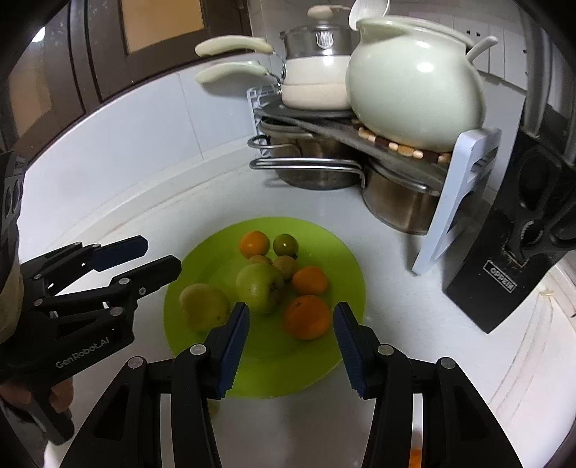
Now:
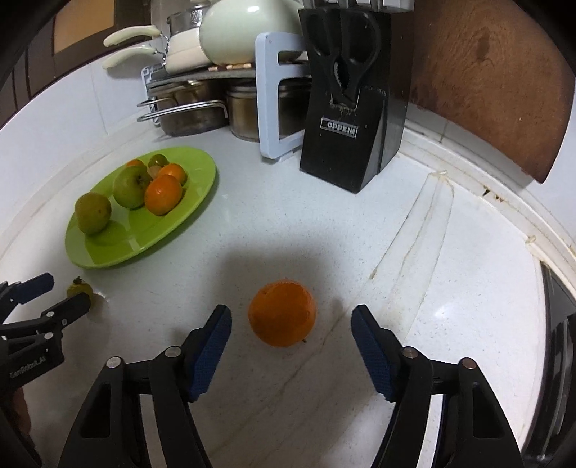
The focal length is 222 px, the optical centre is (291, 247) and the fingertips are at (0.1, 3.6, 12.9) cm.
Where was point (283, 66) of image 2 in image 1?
[469, 179]
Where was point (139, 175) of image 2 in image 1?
[273, 282]
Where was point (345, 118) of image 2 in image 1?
[509, 271]
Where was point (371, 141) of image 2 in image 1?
[520, 301]
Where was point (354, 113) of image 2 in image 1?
[519, 270]
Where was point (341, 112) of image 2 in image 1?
[508, 263]
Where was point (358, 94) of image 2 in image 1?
[532, 256]
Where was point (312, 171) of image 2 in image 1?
[456, 300]
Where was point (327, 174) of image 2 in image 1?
[469, 310]
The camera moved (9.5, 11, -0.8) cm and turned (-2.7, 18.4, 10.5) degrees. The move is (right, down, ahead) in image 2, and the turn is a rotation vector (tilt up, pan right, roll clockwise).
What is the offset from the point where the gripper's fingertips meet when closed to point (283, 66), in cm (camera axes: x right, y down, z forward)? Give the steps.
Same point in image 1: (469, 179)
Lens distortion: too large to triangulate
Depth by eye ≈ 18.0 cm
Right of the camera ≈ -0.9 cm
Down from the camera ≈ -19.4 cm
From the fingertips = (right, down, depth) - fingertips = (-0.9, -19.4, 18.0) - (0.1, 3.6, 12.9) = (-1.0, -23.0, 5.1) cm
If I closed now, would that point be between the fingertips? no
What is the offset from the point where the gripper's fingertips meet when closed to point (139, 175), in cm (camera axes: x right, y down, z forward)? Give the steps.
Same point in image 1: (273, 282)
Lens distortion: too large to triangulate
Depth by eye ≈ 19.3 cm
Right of the camera ≈ -16.7 cm
Down from the camera ≈ -7.9 cm
From the fingertips = (right, down, depth) - fingertips = (-16.7, -7.9, 19.3) - (0.1, 3.6, 12.9) = (-16.8, -11.5, 6.4) cm
If I closed now, would that point be between the fingertips? no
